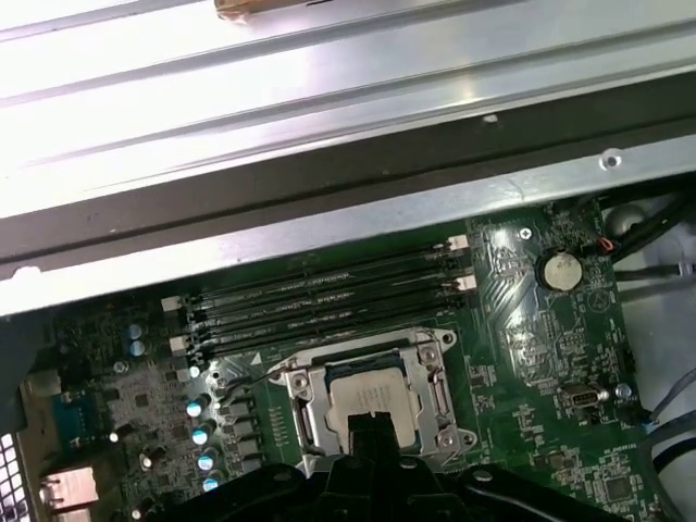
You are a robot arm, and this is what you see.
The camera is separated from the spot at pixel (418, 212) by 82mm.
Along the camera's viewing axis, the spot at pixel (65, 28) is 252mm out.
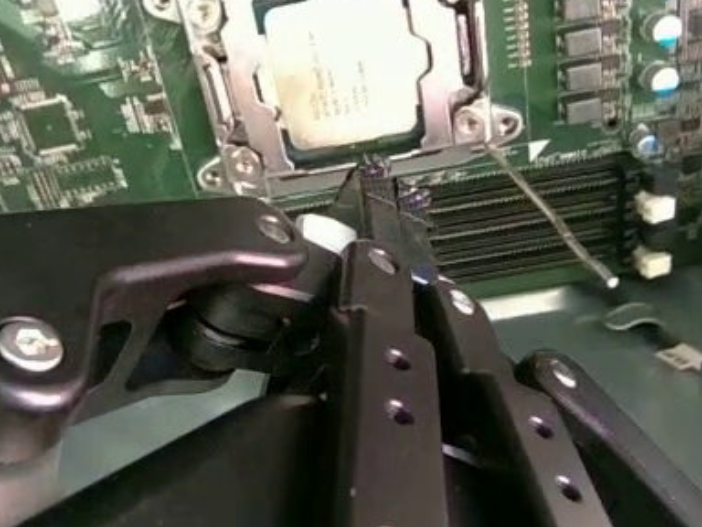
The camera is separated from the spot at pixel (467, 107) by 217mm.
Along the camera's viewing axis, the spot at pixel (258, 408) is 83mm out.
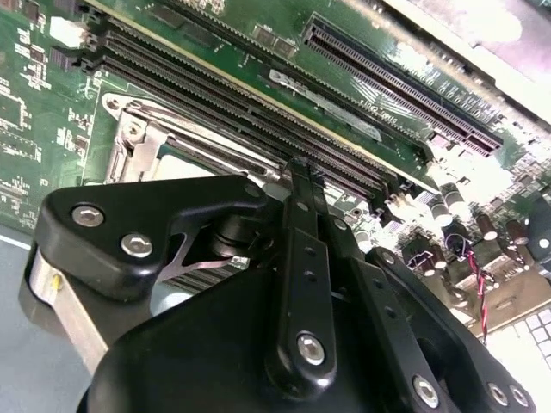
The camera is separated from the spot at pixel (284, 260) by 85mm.
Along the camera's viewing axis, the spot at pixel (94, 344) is 65mm out.
